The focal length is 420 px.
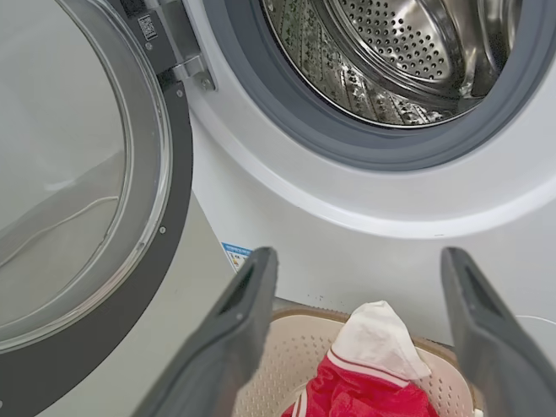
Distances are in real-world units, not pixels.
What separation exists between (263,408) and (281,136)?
1.192 ft

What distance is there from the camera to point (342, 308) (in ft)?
2.13

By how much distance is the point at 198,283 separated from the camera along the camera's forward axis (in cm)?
90.5

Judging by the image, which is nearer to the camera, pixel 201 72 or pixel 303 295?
pixel 201 72

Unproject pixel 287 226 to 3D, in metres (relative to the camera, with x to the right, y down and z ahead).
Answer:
(0.013, 0.026, 0.595)

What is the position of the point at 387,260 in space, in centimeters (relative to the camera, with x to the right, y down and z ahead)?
(14.0, 6.6, 52.2)

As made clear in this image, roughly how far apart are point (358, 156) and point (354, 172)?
0.078ft

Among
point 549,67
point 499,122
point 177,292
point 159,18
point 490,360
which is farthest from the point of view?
point 177,292

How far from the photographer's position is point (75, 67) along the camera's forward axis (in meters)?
0.44

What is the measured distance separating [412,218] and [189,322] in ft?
1.68

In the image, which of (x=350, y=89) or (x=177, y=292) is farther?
(x=177, y=292)

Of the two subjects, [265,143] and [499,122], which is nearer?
[499,122]

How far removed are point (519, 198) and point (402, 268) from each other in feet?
0.59

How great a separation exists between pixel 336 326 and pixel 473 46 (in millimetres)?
523

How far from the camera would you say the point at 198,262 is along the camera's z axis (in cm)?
96.5

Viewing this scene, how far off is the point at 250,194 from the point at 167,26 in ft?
0.73

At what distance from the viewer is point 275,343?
0.55 m

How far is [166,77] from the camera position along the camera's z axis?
1.589 ft

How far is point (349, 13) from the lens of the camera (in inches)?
30.26

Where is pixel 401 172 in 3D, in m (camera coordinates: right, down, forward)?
(0.135, -0.040, 0.451)

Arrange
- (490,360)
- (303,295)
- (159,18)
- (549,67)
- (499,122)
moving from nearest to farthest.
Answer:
(490,360) → (549,67) → (499,122) → (159,18) → (303,295)

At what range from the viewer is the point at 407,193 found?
0.46 meters

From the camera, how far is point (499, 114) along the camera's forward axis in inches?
13.70
